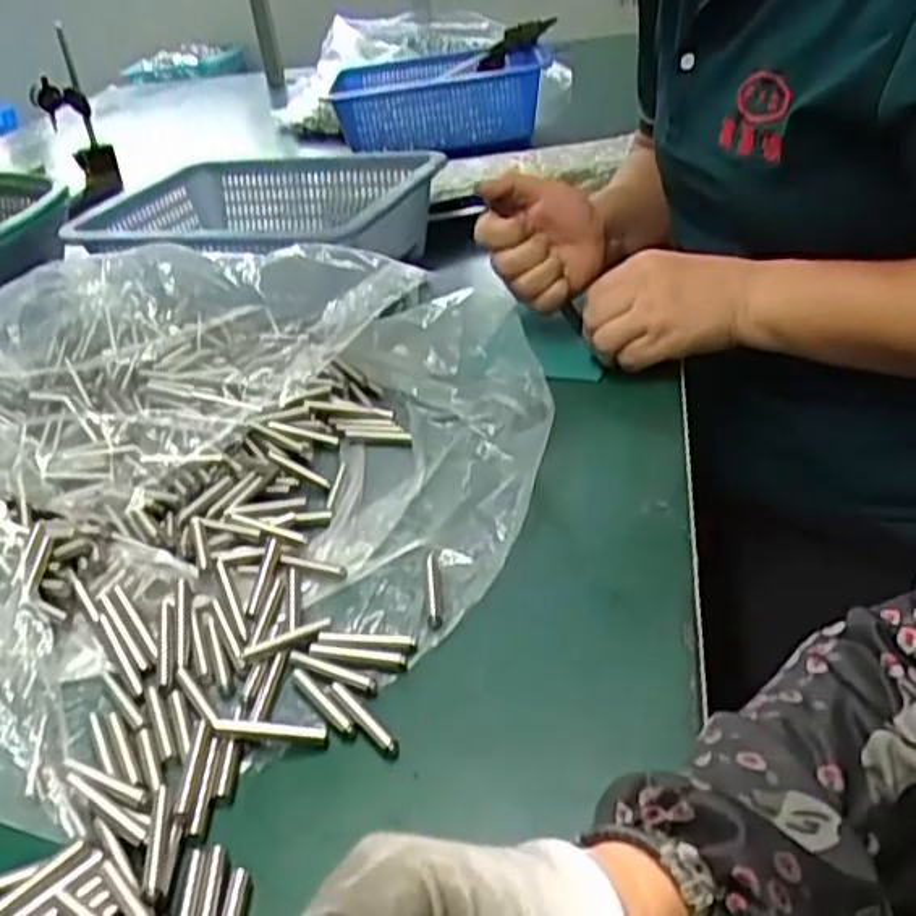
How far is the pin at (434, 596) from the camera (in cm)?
46.9
